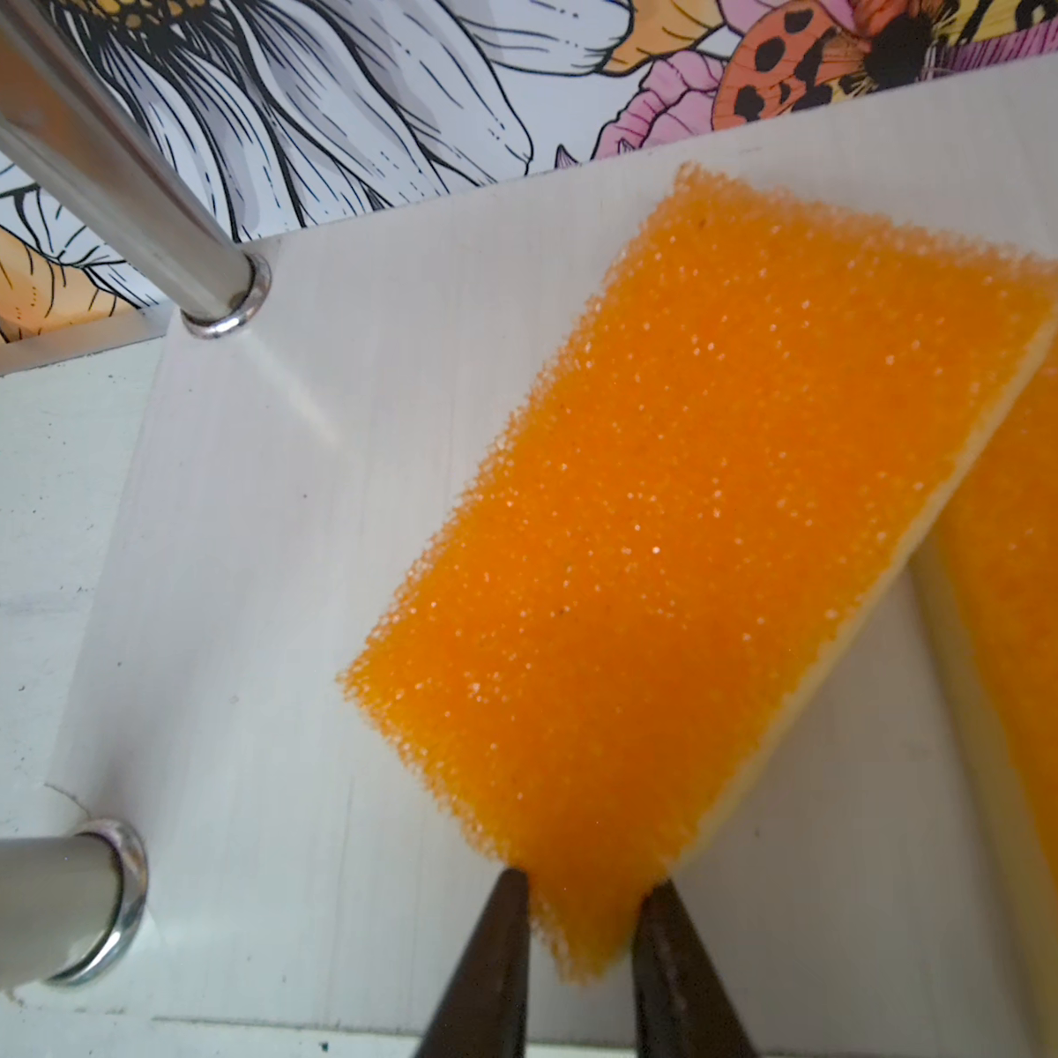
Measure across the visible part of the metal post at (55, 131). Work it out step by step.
Physical size ≈ 2.5 cm
Opposite edges: (23, 169), (98, 84)
Size in the image = √((98 − 23)² + (169 − 84)²) = 113 px
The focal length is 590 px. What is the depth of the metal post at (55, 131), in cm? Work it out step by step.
Distance from the camera = focal length × physical size / size in the image = 590 × 2.5 / 113 = 13.1 cm
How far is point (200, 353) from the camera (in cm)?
18.6
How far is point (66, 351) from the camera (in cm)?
33.3
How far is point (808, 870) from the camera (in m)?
0.106
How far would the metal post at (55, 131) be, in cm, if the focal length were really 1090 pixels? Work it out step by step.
Distance from the camera = focal length × physical size / size in the image = 1090 × 2.5 / 113 = 24.1 cm
